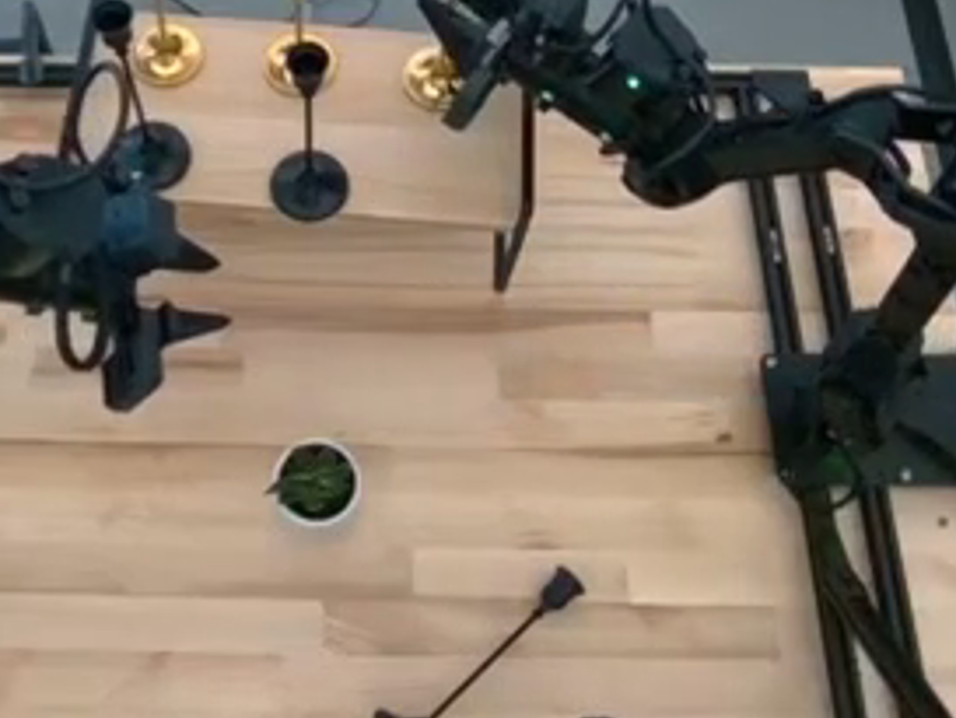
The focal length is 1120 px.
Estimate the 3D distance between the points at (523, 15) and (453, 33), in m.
0.065
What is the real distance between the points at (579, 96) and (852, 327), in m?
0.295
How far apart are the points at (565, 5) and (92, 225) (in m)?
0.397
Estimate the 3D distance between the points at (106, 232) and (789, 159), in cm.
48.2
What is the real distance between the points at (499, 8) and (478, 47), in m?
0.077
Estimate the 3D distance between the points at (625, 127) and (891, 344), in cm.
26.5
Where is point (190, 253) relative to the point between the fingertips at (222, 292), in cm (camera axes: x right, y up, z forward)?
-2.3, 2.9, -0.8
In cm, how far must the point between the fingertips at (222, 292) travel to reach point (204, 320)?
4.1
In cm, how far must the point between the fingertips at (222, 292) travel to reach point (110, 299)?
10.3
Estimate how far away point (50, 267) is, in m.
0.726
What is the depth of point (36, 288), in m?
0.727
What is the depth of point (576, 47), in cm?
91.1
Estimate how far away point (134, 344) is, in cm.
73.0
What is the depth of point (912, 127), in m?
0.754
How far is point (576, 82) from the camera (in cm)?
90.6
